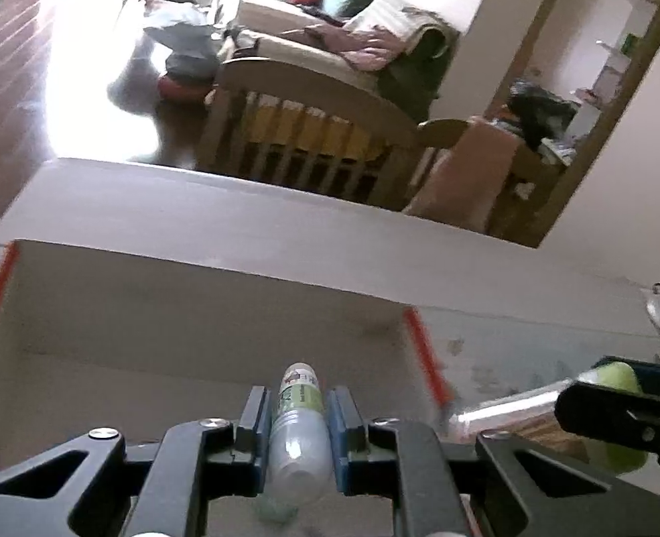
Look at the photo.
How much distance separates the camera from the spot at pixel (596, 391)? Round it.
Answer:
16 centimeters.
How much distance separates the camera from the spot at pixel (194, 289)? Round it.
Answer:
32 centimeters.
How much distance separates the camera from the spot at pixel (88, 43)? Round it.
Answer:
284 centimeters.
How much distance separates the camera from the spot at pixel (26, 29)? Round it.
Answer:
277 centimeters.
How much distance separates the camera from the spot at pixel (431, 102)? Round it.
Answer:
215 centimeters.
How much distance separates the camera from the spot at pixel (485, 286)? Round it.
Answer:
66 centimeters.
